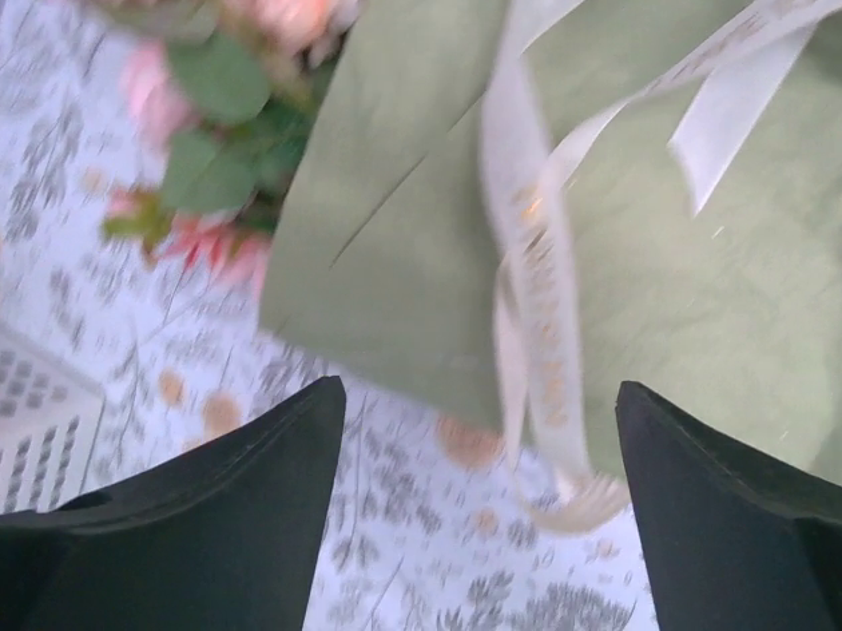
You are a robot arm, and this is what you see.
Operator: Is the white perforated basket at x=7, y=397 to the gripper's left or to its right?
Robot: To bring the tool in line with the white perforated basket at x=7, y=397, nudge it left.
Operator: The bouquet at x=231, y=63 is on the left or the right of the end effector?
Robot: With the gripper as reference, the bouquet at x=231, y=63 sits to the left.
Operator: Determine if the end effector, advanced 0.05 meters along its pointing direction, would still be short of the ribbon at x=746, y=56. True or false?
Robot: True
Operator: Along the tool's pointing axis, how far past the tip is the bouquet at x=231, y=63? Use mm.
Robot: Measured along the approach axis, the fingertips are short of the bouquet at x=231, y=63 by 123 millimeters.
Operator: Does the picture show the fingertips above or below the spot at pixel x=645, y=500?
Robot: The fingertips appear above the spot at pixel x=645, y=500 in the picture.
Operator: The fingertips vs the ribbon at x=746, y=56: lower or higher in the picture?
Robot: In the picture, the fingertips appear lower than the ribbon at x=746, y=56.
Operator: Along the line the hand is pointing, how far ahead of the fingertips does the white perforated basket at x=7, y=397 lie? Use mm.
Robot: Along the gripper's pointing direction, the white perforated basket at x=7, y=397 lies ahead of the fingertips by 93 millimeters.
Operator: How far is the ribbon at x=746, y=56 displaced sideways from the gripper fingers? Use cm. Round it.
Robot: With respect to the gripper tips, the lateral displacement of the ribbon at x=746, y=56 is 9 centimeters to the right.
